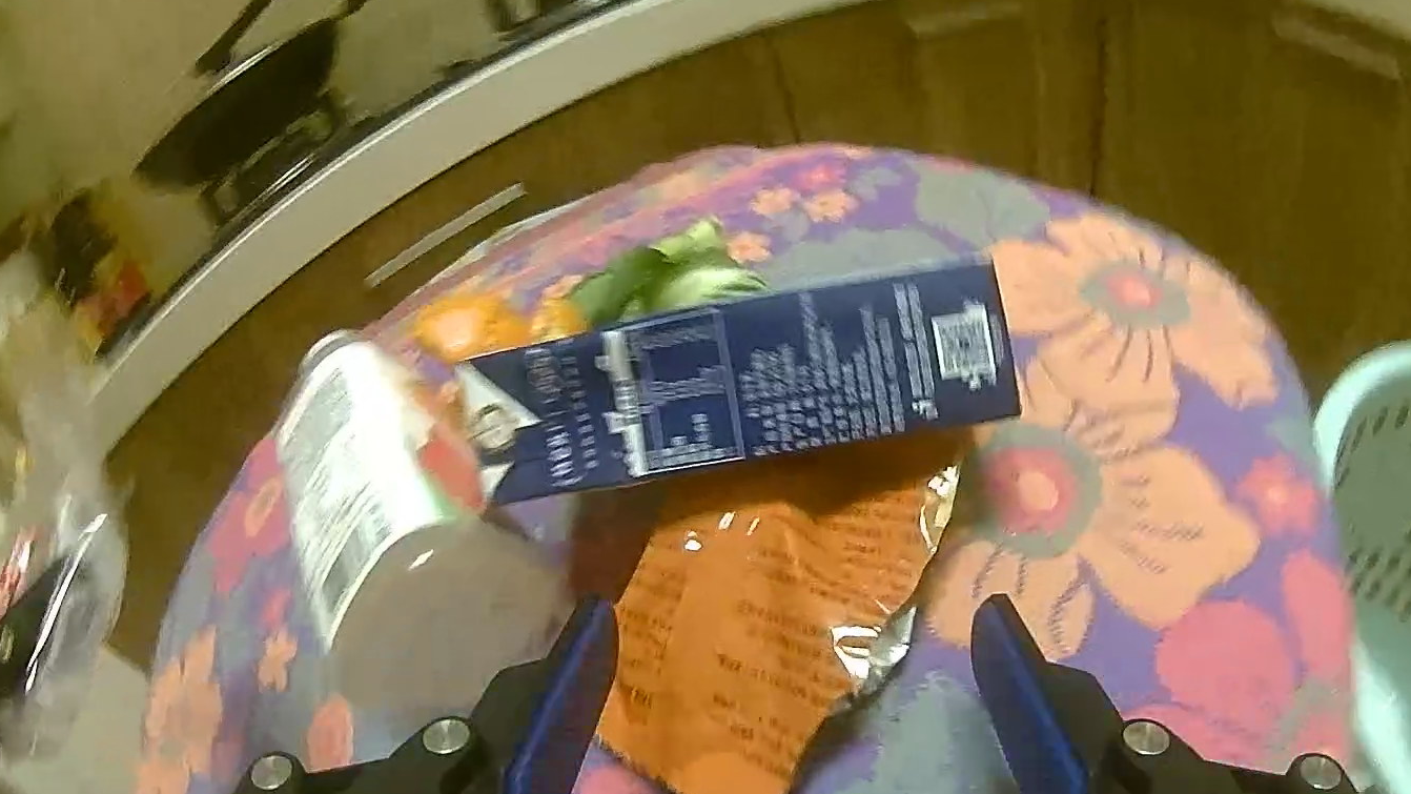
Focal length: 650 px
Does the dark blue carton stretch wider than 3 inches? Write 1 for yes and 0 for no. 0
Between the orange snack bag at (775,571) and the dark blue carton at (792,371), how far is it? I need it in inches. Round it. 2
